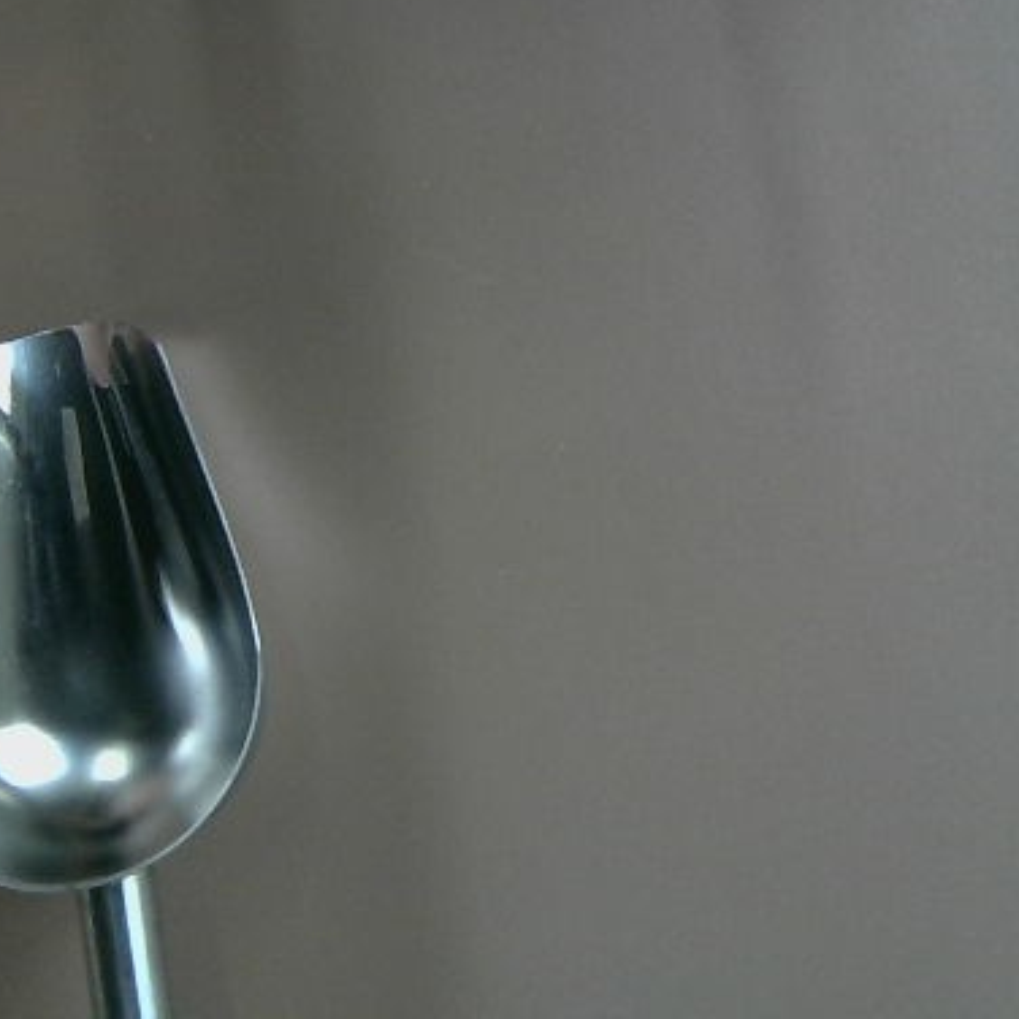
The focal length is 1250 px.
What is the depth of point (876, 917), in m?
0.354
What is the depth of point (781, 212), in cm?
36.0
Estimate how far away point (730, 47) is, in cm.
36.1
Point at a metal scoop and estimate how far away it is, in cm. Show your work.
Location: (69, 643)
Edges: (58, 889), (98, 330)
Size in pixels = sqrt((98 - 58)^2 + (889 - 330)^2) = 560 px
True size ≈ 14.5 cm
Depth = focal length * true size / size in pixels = 1250 * 14.5 / 560 = 32.4 cm
